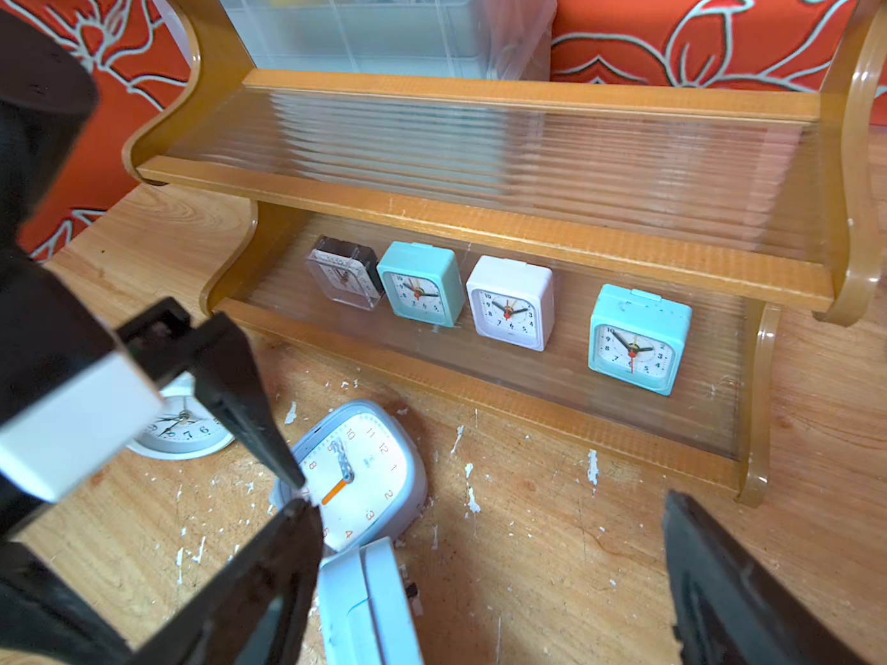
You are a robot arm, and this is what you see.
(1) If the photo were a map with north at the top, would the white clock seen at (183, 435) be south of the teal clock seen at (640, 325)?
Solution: Yes.
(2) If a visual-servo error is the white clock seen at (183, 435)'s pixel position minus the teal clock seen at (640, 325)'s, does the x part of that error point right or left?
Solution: Left.
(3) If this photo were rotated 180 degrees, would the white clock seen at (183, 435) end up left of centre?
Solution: No.
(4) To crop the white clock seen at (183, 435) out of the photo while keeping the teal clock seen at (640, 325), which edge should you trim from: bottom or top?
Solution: Bottom.
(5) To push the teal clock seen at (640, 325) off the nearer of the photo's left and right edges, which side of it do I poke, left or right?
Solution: Left.
